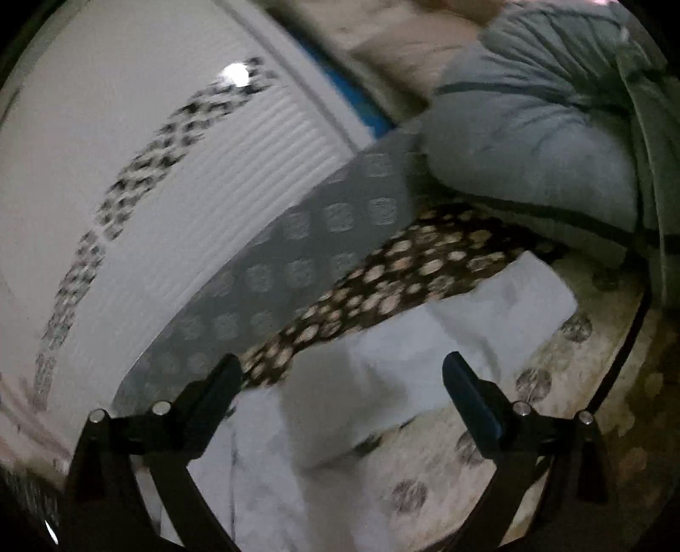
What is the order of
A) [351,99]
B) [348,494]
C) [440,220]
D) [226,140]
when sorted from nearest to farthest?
[348,494], [440,220], [226,140], [351,99]

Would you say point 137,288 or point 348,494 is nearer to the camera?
point 348,494

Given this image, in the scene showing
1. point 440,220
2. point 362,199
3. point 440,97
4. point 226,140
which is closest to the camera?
point 440,97

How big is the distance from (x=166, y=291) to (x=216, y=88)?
2.651 ft

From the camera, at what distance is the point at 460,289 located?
41.7 centimetres

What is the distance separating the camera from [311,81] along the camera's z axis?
766 millimetres

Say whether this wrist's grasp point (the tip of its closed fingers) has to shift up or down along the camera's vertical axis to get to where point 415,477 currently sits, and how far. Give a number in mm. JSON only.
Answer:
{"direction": "down", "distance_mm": 197}

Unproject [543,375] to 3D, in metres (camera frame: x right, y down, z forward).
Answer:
(0.237, 0.111, 0.224)

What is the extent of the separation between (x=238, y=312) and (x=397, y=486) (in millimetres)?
605

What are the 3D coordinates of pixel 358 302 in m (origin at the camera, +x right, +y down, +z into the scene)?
(0.036, 0.048, 0.571)

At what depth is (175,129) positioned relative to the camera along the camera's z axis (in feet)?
2.27

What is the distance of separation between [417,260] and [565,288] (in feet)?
1.07

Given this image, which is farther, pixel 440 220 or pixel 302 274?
pixel 302 274

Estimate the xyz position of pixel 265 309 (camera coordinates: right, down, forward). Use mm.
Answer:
(-210, 80, 701)

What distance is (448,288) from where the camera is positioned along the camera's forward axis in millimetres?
436

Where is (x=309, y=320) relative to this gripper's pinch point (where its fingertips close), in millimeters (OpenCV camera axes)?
(-82, 63, 520)

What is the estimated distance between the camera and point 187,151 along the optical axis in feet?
2.42

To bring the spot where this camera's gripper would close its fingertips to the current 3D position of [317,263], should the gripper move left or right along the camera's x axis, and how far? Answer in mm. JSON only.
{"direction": "left", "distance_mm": 63}

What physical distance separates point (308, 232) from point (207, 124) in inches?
23.21

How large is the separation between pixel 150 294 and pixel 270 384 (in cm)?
71.6

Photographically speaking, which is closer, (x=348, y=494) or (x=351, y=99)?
(x=348, y=494)

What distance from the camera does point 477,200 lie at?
41.7 cm

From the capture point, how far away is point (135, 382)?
70.4cm

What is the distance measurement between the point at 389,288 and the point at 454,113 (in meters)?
0.37

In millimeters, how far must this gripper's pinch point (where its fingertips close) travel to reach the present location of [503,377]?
250

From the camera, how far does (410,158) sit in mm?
657

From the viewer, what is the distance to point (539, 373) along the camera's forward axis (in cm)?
23.1
